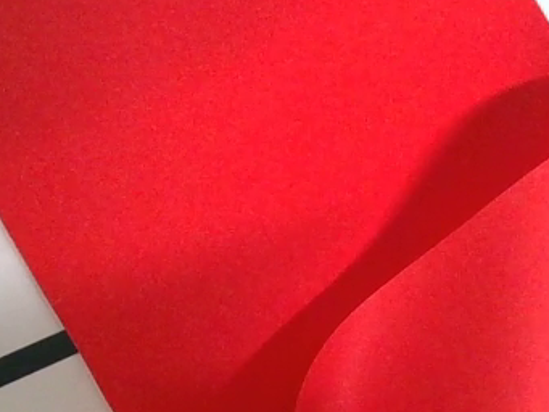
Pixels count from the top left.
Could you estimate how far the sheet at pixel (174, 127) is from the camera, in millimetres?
~103 mm
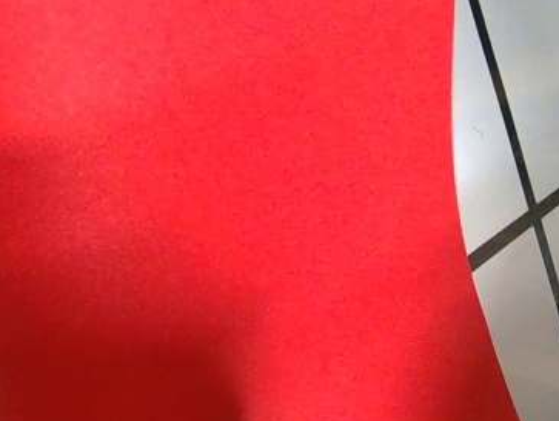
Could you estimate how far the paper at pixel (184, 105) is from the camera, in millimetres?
~93 mm
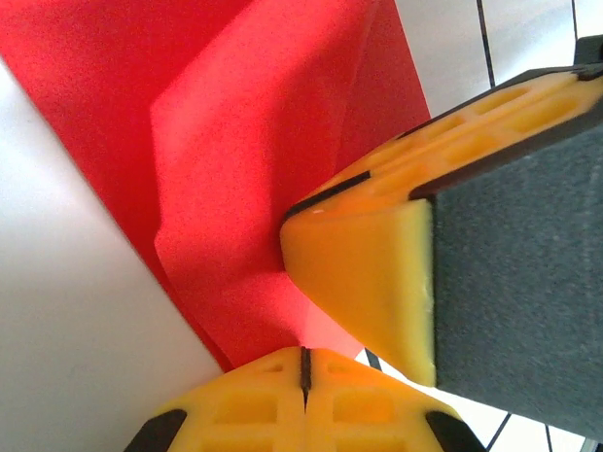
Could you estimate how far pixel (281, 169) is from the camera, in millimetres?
~90 mm
